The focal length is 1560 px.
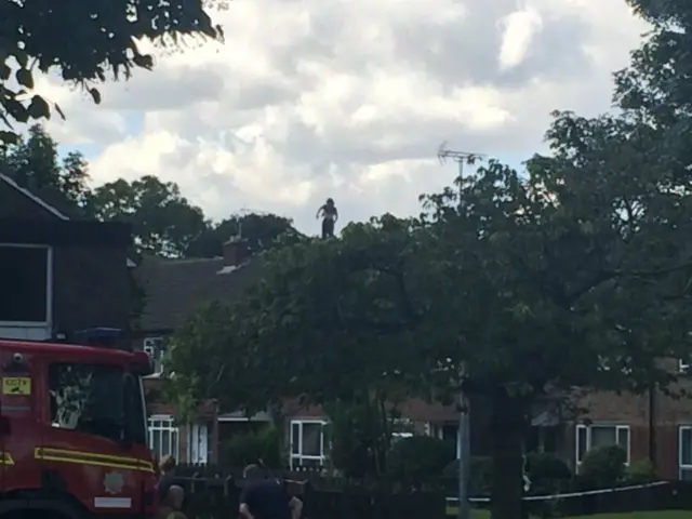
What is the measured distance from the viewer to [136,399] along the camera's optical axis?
16.5m

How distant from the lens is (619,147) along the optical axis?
23812mm

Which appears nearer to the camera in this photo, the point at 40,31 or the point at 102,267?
the point at 40,31

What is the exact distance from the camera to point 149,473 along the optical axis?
54.6 feet

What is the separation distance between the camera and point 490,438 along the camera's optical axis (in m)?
24.7

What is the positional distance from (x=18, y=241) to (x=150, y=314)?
29811 mm

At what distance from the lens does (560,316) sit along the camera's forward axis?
2244 cm

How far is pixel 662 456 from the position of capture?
46625 mm

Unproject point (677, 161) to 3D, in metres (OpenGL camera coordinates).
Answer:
(5.32, 1.57, -25.06)

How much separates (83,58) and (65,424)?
591 cm

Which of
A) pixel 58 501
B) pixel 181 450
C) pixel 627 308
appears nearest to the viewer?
pixel 58 501

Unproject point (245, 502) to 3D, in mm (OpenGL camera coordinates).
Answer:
(-1082, -2627, -16906)

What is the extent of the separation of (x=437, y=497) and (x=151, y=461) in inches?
493

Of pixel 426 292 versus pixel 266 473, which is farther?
pixel 426 292

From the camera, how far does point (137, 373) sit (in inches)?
639

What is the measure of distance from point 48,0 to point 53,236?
21.5 m

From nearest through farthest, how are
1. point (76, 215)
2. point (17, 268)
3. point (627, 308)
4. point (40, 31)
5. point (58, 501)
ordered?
1. point (40, 31)
2. point (58, 501)
3. point (627, 308)
4. point (17, 268)
5. point (76, 215)

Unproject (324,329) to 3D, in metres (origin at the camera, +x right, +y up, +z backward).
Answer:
(-0.32, -1.05, -23.58)

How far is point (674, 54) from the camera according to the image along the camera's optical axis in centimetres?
2638

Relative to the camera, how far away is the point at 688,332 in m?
22.9

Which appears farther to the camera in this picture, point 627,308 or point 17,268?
point 17,268

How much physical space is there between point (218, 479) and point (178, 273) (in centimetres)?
3643

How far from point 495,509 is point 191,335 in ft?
18.5
